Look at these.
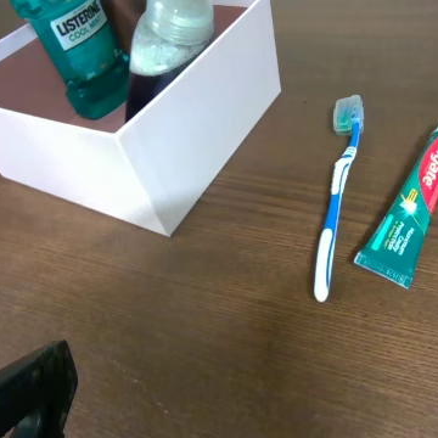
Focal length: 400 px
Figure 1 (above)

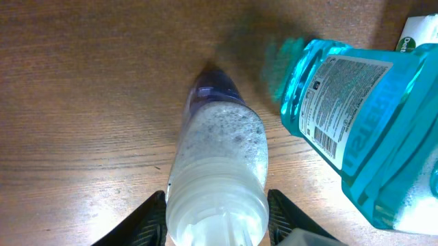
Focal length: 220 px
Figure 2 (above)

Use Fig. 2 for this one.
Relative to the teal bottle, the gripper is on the left.
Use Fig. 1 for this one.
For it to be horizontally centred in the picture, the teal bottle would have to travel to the right.
